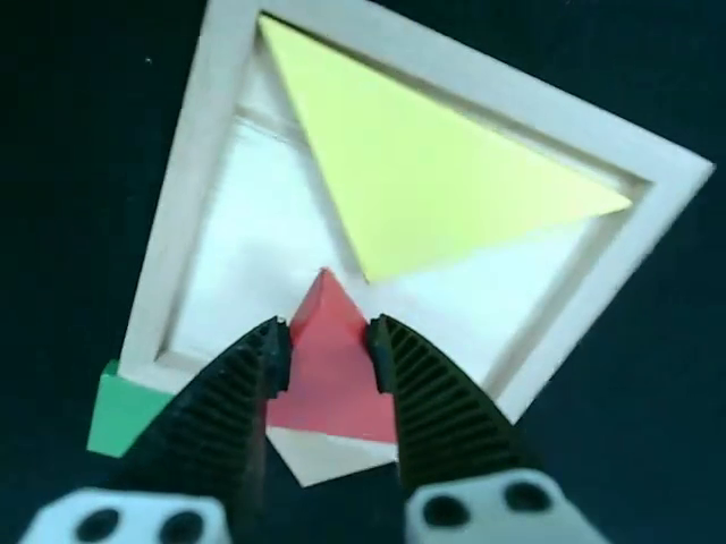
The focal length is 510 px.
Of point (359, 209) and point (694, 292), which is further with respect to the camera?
point (694, 292)

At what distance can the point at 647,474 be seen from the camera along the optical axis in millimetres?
203

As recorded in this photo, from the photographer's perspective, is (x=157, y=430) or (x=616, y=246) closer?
(x=157, y=430)

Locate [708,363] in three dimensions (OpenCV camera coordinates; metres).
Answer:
(0.121, 0.034, 0.178)

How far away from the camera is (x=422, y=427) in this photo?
0.094m

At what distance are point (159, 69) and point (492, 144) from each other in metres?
0.083

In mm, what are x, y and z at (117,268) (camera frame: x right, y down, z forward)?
(-69, 1, 149)

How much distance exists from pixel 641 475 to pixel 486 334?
0.102 m

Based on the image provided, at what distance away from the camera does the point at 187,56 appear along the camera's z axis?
0.400 ft

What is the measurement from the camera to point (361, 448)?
0.186 m

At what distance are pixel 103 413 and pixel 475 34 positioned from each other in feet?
0.528

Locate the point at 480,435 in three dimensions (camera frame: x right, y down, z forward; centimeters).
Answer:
(2.2, 3.1, 9.2)

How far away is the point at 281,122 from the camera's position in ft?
0.425

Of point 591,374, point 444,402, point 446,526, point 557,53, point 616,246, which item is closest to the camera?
point 446,526

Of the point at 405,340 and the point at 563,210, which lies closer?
the point at 405,340

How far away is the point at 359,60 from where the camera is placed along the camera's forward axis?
0.122 meters

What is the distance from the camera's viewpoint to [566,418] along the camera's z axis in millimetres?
186

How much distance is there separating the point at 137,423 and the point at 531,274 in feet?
0.447

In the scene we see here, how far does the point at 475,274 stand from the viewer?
6.03 inches

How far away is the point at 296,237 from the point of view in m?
0.145

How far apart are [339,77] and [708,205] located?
112mm

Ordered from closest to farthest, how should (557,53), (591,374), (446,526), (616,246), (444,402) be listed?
(446,526), (444,402), (557,53), (616,246), (591,374)

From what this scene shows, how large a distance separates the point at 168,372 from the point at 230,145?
77 millimetres
